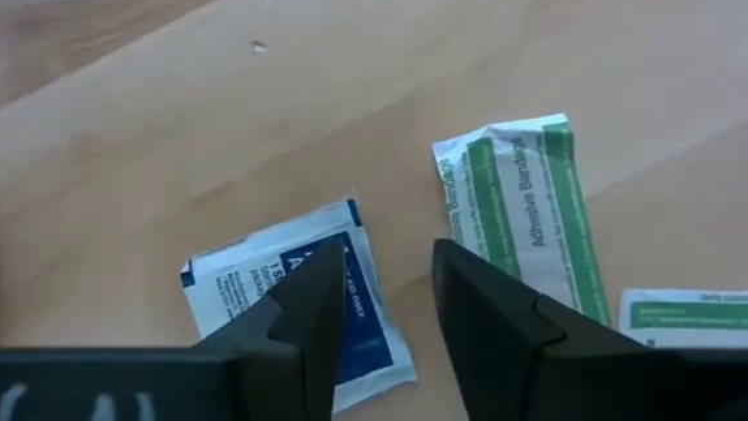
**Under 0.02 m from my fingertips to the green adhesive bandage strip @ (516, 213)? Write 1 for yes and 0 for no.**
0

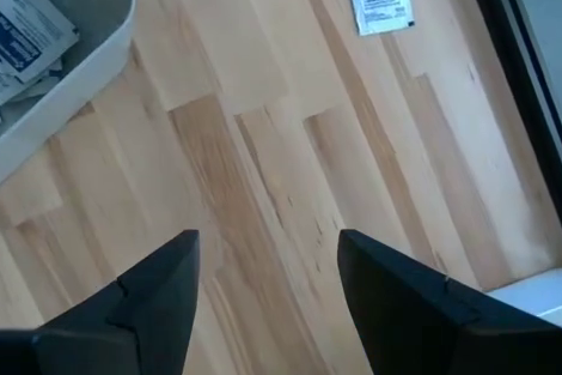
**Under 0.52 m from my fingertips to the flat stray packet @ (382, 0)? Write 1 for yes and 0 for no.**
1

